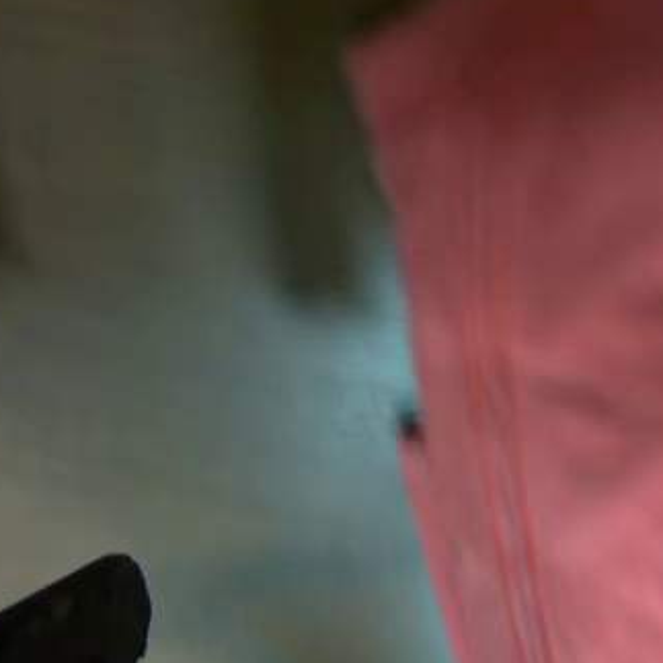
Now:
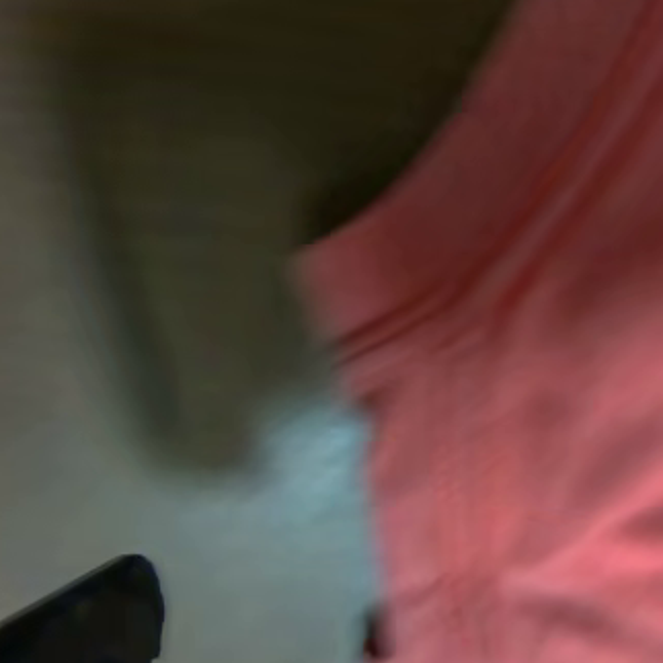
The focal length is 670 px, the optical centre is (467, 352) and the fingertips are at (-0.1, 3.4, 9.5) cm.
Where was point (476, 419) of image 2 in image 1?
[491, 202]
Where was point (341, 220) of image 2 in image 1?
[386, 10]
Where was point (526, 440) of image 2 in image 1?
[534, 225]
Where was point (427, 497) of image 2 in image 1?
[450, 281]
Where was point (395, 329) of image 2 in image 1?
[427, 119]
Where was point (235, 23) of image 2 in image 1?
out of view
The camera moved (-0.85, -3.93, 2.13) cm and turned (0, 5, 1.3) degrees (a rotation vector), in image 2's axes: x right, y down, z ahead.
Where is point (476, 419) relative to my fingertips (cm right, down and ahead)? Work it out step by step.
In image 1: (491, 202)
Lens distortion: small
Corrected for the turn = (491, 202) rotated by (0, -5, -1.3) degrees = (429, 202)
Parallax in y = 202 - 419 = -217 px
Pixels from centre = 202 - 352 = -150 px
Depth = (focal length · move down - pixels from centre · move ahead) / parallax = (670 · (-3.93) - (-150) · 2.13) / (-217) = (-2633.1 - (-319.5)) / (-217) = -2313.6 / (-217) = 10.7 cm
Right of the camera = (x - centre x) · depth / focal length = (476 - 467) · 10.7 / 670 = 0.1 cm
Down from the camera = (y - centre y) · depth / focal length = (419 - 352) · 10.7 / 670 = 1.1 cm
From the fingertips = (right, down, depth) - fingertips = (0.1, 1.1, 10.7) - (-0.1, 3.4, 9.5) = (0.2, -2.3, 1.2) cm
Would the fingertips close on that exact spot? no
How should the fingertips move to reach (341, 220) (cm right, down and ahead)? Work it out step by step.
In image 1: (386, 10)
Lens distortion: small
Corrected for the turn = (386, 10) rotated by (0, -5, -1.3) degrees = (318, 7)
Parallax in y = 7 - 220 = -213 px
Pixels from centre = 7 - 352 = -345 px
Depth = (focal length · move down - pixels from centre · move ahead) / parallax = (670 · (-3.93) - (-345) · 2.13) / (-213) = (-2633.1 - (-734.85)) / (-213) = -1898.25 / (-213) = 8.9 cm
Right of the camera = (x - centre x) · depth / focal length = (341 - 467) · 8.9 / 670 = -1.7 cm
Down from the camera = (y - centre y) · depth / focal length = (220 - 352) · 8.9 / 670 = -1.8 cm
From the fingertips = (right, down, depth) - fingertips = (-1.7, -1.8, 8.9) - (-0.1, 3.4, 9.5) = (-1.6, -5.2, -0.6) cm
Would the fingertips close on that exact spot? no
